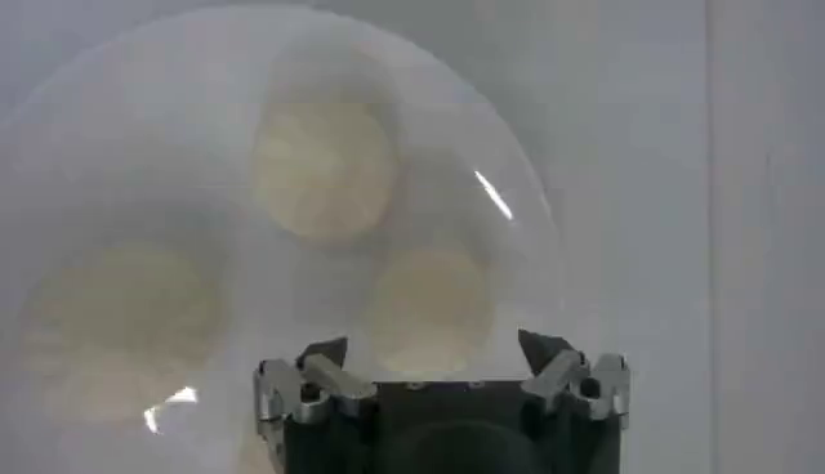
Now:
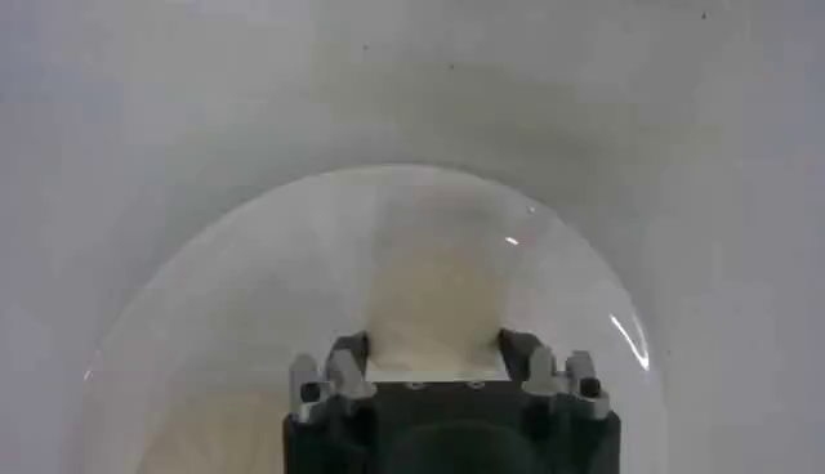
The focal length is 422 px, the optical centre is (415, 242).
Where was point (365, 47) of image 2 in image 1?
out of view
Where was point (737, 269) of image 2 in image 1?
[608, 115]
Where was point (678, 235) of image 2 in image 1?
[550, 84]
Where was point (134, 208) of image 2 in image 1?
out of view
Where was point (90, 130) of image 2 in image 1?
out of view
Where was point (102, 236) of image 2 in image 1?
out of view
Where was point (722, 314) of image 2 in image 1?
[599, 156]
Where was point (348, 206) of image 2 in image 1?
[214, 53]
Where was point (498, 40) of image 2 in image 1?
out of view
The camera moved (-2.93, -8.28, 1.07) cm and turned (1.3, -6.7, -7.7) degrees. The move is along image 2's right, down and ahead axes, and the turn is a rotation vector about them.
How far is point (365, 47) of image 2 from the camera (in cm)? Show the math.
Match in image 1: out of view, so can't triangulate
Depth: about 22.8 cm
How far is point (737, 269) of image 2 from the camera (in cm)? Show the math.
Match in image 1: (608, 115)
Lens distortion: small
With the camera's turn undone = (608, 115) rotated by (-1.3, 6.7, 7.7) degrees = (686, 149)
Parallax in y = 149 - 269 = -120 px
Pixels from centre = 149 - 242 = -93 px
Depth = (focal length * move down - pixels from centre * move ahead) / parallax = (422 * (-8.28) - (-93) * 1.07) / (-120) = (-3494.16 - (-99.51)) / (-120) = -3394.65 / (-120) = 28.3 cm
